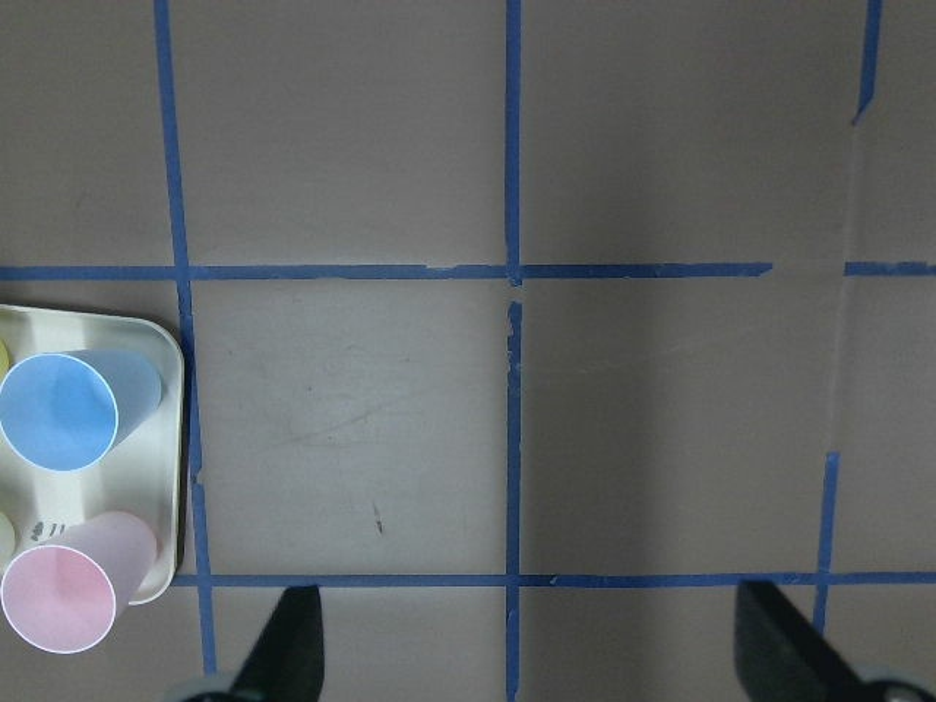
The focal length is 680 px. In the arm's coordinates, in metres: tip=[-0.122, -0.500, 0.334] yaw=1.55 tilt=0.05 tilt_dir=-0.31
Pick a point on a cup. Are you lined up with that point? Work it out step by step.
Cup: at (66, 588)
Where the gripper would land: (495, 359)
Gap right in the image: about -0.288 m
Gap up in the image: about -0.141 m
Image right, in the arm's axes = (cos(yaw), sin(yaw)) = (cos(1.55), sin(1.55)) = (0.021, 1.000)
Image up, in the arm's axes = (-sin(yaw), cos(yaw)) = (-1.000, 0.021)
Move = gap right * image right + gap up * image up = -0.288 * (0.021, 1.000) + (-0.141) * (-1.000, 0.021) = (0.135, -0.291) m
Goal = tip + move = (-0.122, -0.500) + (0.135, -0.291) = (0.013, -0.791) m
Distance to move = sqrt(0.135^2 + (-0.291)^2) = 0.321 m
Lined up (within 0.02 m)? 0.321 >= 0.02, so no
